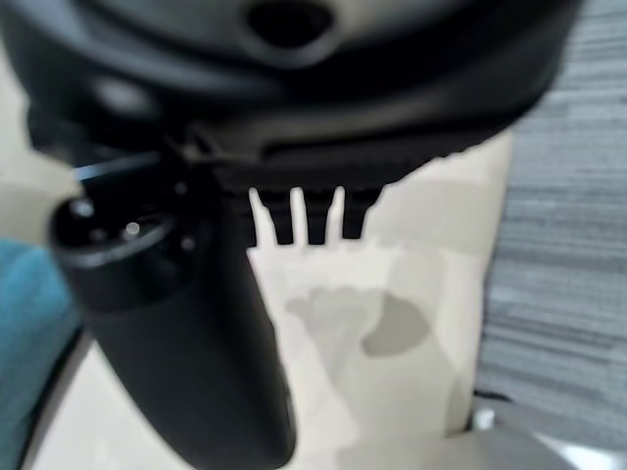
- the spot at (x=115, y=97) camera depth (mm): 45
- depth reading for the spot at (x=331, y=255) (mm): 249
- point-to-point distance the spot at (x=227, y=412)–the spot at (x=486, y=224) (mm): 206
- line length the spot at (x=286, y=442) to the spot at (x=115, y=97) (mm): 92
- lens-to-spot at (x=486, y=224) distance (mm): 209
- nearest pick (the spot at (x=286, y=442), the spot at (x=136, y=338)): spot at (x=136, y=338)
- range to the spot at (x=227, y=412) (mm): 73
